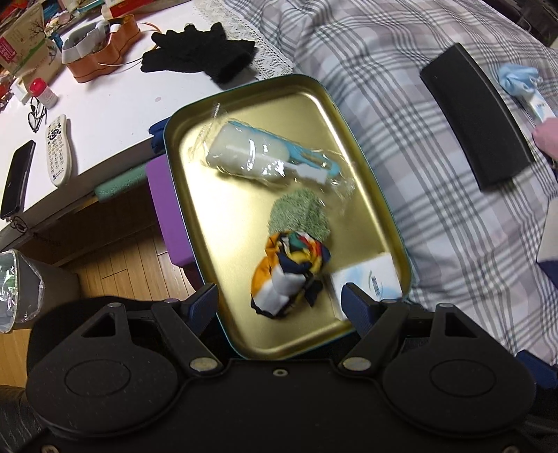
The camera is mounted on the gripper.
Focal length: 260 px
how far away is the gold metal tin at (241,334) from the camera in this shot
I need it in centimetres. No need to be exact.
24 centimetres.
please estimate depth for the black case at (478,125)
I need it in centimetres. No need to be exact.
20 centimetres.
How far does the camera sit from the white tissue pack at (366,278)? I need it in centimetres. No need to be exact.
24 centimetres.
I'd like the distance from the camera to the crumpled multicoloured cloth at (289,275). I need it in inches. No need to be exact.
7 inches.
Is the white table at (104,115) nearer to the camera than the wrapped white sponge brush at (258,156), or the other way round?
The wrapped white sponge brush.
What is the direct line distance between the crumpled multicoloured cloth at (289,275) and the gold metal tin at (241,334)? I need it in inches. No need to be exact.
4 inches.
